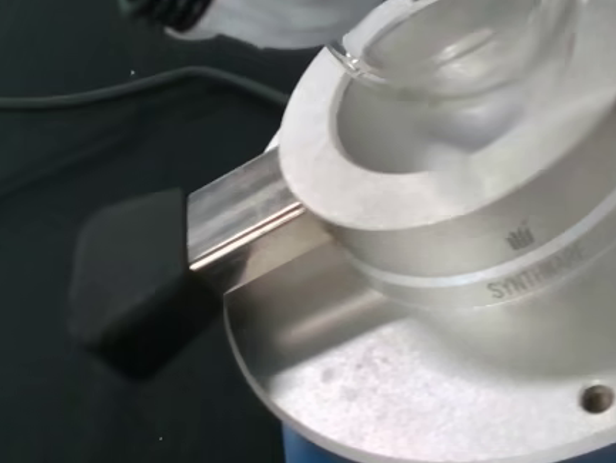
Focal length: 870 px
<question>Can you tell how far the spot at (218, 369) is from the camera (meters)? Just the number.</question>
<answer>0.332</answer>
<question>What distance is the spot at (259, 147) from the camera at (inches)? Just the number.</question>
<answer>16.0</answer>
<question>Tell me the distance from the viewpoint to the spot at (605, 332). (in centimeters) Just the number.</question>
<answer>15.2</answer>
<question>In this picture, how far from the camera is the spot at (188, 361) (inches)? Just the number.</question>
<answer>13.5</answer>
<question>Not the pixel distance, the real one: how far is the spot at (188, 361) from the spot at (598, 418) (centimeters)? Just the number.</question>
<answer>22.3</answer>
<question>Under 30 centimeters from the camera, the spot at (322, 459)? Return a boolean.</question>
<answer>True</answer>
